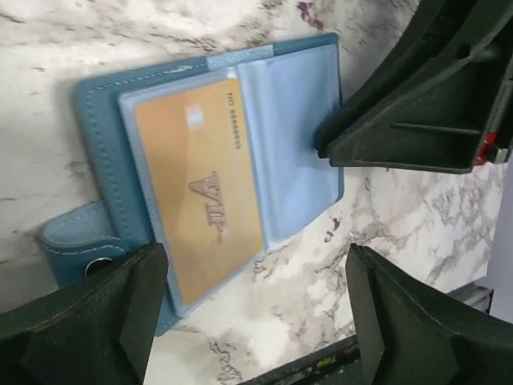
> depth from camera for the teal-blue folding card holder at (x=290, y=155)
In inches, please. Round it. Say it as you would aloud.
eight inches
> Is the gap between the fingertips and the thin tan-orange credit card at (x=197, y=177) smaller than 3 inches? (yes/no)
yes
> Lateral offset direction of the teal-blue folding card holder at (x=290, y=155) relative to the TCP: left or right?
right
